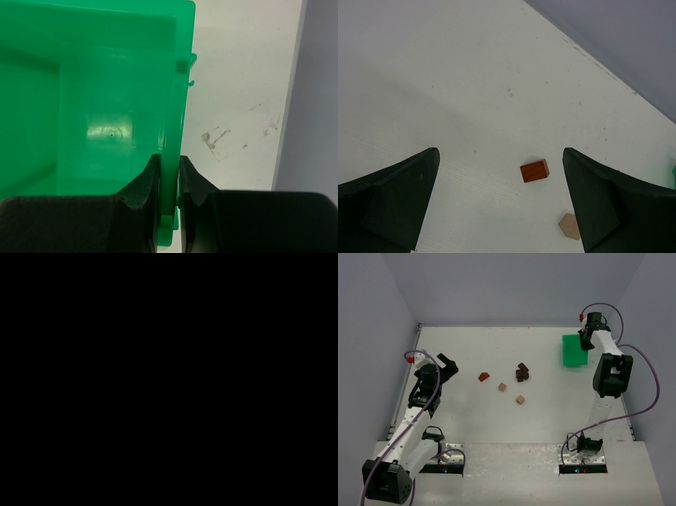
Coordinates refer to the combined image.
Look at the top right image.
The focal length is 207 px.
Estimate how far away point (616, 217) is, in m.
0.077
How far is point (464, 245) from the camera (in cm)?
29.5
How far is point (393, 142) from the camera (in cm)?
28.8
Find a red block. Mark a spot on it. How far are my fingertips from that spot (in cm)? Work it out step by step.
Where the fingertips would meet: at (498, 162), depth ≈ 14.8 cm
Red block: at (534, 170), depth ≈ 36.2 cm
Ahead = object depth - fingertip depth = 36.2 - 14.8 = 21.4 cm
Right of the fingertips ≈ 5.2 cm
Down from the fingertips ≈ 5.1 cm
Distance = √(ahead² + right² + down²) = √(21.4² + 5.2² + 5.1²) = 22.6 cm
